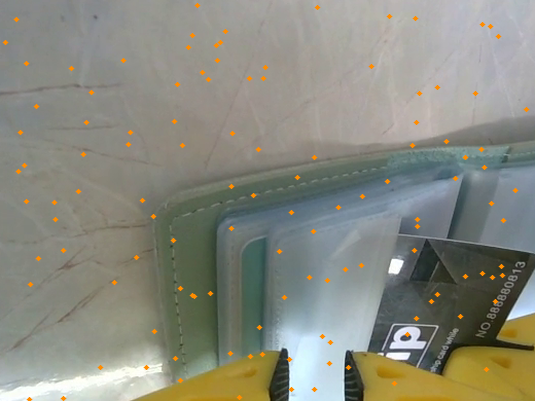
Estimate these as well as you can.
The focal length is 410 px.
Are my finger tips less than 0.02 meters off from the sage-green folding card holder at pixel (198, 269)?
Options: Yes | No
No
